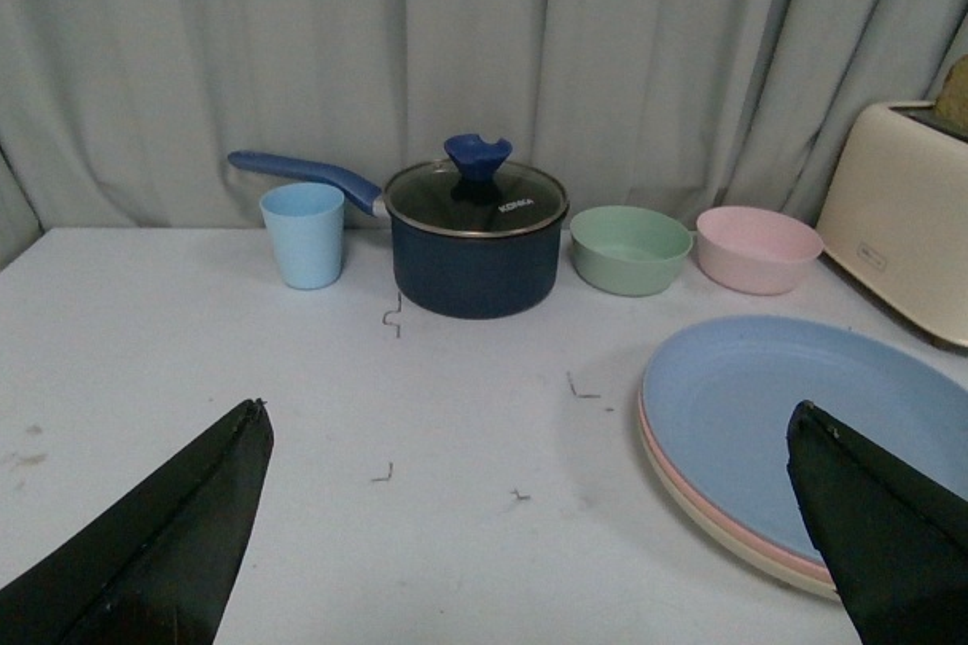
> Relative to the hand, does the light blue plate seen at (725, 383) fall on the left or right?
right
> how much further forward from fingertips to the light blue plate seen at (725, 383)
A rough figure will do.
30 cm
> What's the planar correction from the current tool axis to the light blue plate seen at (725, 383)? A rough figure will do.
right: 19 cm and down: 24 cm
